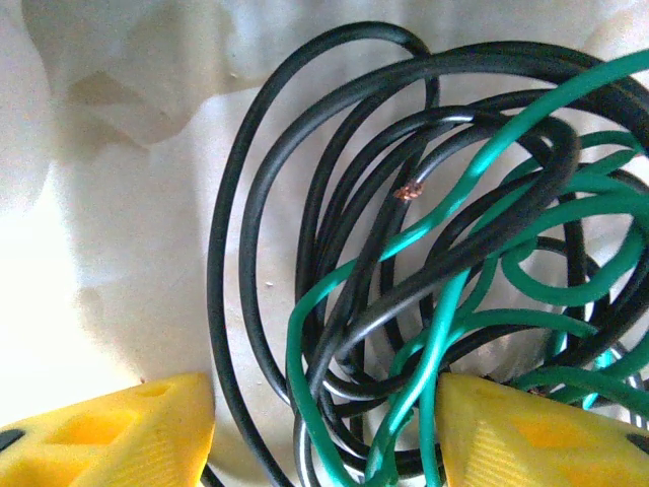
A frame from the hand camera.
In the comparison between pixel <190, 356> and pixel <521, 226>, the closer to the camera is pixel <521, 226>.
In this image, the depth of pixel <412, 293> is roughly 66 mm.
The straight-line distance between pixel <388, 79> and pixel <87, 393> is 93 mm.
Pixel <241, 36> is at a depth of 91 mm.
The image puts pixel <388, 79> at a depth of 78 mm.
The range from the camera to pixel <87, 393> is 88 mm.
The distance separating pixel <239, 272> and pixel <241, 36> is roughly 54 mm.
